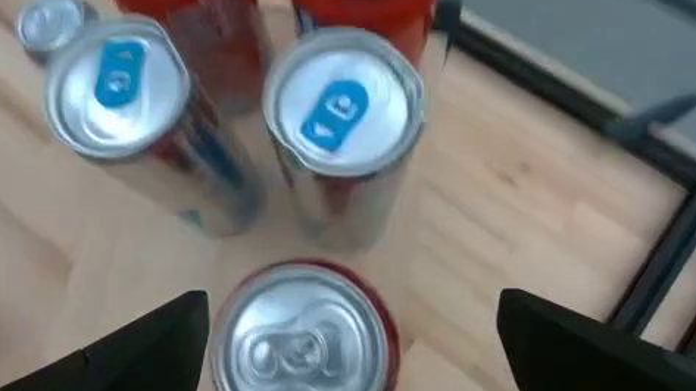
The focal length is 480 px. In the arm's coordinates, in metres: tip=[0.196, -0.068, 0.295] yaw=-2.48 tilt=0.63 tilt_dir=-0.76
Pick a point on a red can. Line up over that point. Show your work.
Red can: at (300, 369)
Where the gripper would land: (361, 318)
Gap right in the picture: about -0.019 m
Gap up in the picture: about -0.016 m
Picture right, in the arm's axes = (cos(yaw), sin(yaw)) = (cos(-2.48), sin(-2.48)) = (-0.789, -0.614)
Picture up, in the arm's axes = (-sin(yaw), cos(yaw)) = (0.614, -0.789)
Move = gap right * picture right + gap up * picture up = -0.019 * (-0.789, -0.614) + (-0.016) * (0.614, -0.789) = (0.005, 0.024) m
Target = tip + move = (0.196, -0.068) + (0.005, 0.024) = (0.201, -0.044) m
Length of the move = sqrt(0.005^2 + 0.024^2) = 0.025 m
Lined up before the move (within 0.02 m)? 0.025 >= 0.02, so no
